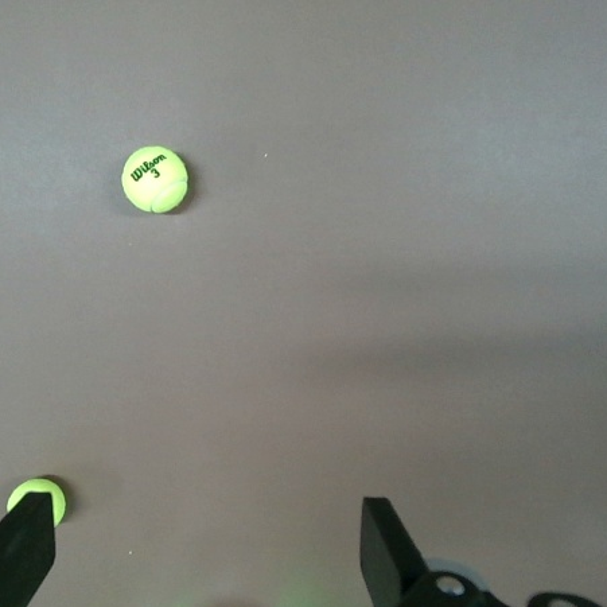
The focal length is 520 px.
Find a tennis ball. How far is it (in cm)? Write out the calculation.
Pixel: (154, 178)
Endpoints: (121, 179), (187, 179)
Size in the image = 187 − 121 = 66 px
True size ≈ 6.8 cm
Depth = focal length × true size ÷ size in the image = 520 × 6.8 ÷ 66 = 53.6 cm
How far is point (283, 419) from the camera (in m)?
0.646
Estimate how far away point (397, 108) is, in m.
0.569
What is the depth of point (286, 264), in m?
0.606
